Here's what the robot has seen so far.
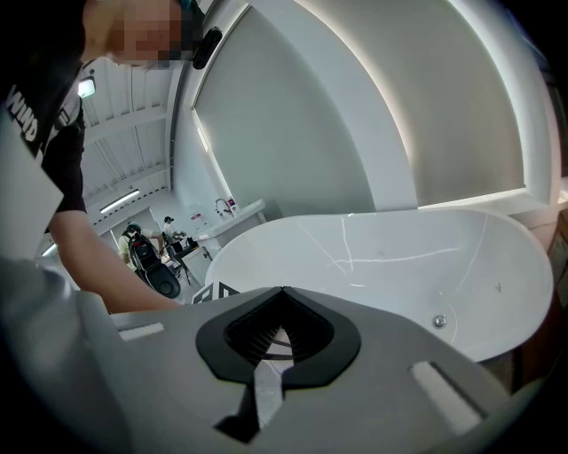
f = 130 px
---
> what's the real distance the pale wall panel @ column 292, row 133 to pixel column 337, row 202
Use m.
0.581 metres
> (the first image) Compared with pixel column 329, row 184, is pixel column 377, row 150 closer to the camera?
yes
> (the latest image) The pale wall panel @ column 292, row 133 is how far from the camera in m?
0.826 metres
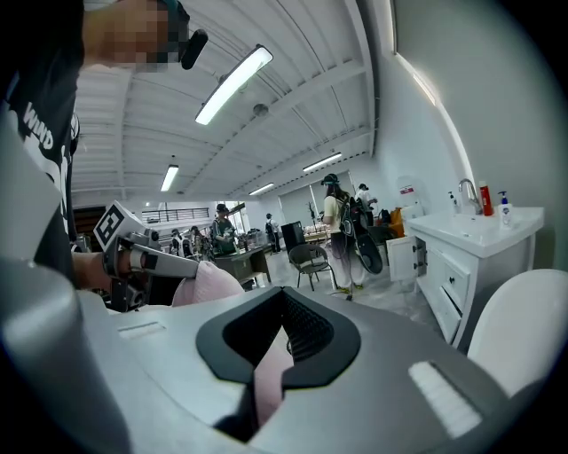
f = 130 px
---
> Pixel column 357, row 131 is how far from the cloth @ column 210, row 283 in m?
3.809 metres
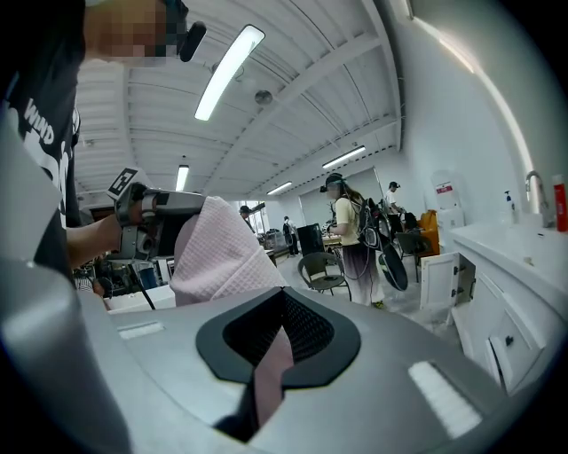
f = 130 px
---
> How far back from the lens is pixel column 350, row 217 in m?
1.094 metres
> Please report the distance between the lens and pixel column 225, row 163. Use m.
2.572 metres
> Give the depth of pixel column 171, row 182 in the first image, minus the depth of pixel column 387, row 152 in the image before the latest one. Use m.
0.983 metres
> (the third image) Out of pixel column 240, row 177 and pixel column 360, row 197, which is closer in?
pixel column 360, row 197
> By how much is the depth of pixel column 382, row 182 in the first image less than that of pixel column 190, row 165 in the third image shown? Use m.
1.883 metres
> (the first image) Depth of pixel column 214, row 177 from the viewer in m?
1.566 metres
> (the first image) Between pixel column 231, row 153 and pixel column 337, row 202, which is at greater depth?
pixel column 231, row 153
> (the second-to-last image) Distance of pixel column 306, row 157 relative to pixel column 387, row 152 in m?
2.021 metres
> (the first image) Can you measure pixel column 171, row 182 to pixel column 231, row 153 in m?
3.643 metres
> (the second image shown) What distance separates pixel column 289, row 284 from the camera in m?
2.245 metres
